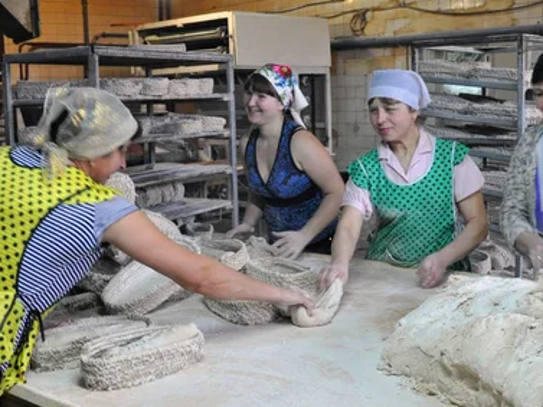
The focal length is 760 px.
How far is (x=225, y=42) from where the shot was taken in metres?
6.71

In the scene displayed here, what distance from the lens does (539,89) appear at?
2.36m

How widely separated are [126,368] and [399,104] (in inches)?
57.4

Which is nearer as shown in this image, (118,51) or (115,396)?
(115,396)

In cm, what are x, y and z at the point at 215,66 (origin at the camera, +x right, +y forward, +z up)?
(-44, 606, 108)

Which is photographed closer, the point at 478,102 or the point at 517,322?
the point at 517,322

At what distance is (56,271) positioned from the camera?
178 centimetres

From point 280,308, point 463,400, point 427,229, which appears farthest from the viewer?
point 427,229

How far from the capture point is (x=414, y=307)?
7.62ft

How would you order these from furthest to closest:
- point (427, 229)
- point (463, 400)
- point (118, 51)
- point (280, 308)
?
point (118, 51) > point (427, 229) > point (280, 308) > point (463, 400)

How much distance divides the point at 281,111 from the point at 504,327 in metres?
1.89

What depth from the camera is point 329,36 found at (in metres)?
7.67

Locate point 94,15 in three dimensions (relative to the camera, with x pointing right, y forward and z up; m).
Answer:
(-2.22, 9.79, 2.37)

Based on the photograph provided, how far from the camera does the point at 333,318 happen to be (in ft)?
7.37

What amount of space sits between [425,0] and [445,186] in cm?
485

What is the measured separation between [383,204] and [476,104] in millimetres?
2070

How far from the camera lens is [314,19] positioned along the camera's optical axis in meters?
7.41

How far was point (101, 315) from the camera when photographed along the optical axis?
2407 millimetres

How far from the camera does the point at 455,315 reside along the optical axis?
186 centimetres

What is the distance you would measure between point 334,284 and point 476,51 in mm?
3524

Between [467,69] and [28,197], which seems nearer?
[28,197]

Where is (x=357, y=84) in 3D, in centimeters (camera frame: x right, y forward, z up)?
(90, 789, 124)

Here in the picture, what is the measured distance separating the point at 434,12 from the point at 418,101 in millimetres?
4666
